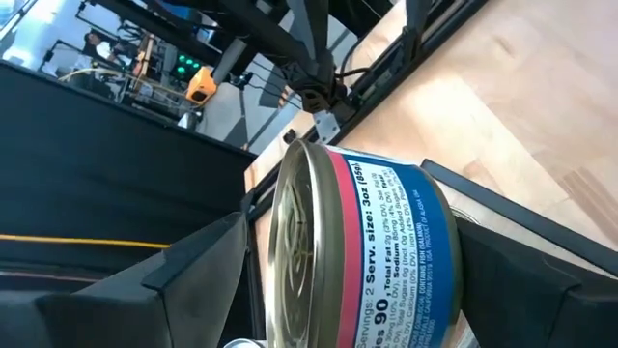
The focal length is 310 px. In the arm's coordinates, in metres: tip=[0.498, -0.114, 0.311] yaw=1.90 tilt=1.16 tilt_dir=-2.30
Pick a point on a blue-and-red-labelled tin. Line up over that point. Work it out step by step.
Blue-and-red-labelled tin: pixel (363, 284)
Going straight down, the gripper lands at: (581, 322)
Gap right in the picture ≈ 0.018 m, after correcting for the viewing angle (in raw pixels, the point is left of the landing spot)
Gap up in the picture ≈ -0.023 m, after correcting for the viewing angle (in raw pixels, the point is above the landing spot)
Picture right, in the arm's axes = (cos(yaw), sin(yaw)) = (cos(1.90), sin(1.90)) = (-0.323, 0.946)
Picture up, in the arm's axes = (-sin(yaw), cos(yaw)) = (-0.946, -0.323)
Move = gap right · picture right + gap up · picture up = 0.018 · (-0.323, 0.946) + (-0.023) · (-0.946, -0.323) = (0.016, 0.024) m
New position = tip + move = (0.498, -0.114) + (0.016, 0.024) = (0.514, -0.090) m
Length of the move = √(0.016² + 0.024²) = 0.029 m
Already lined up (within 0.02 m)? 0.029 ≥ 0.02, so no
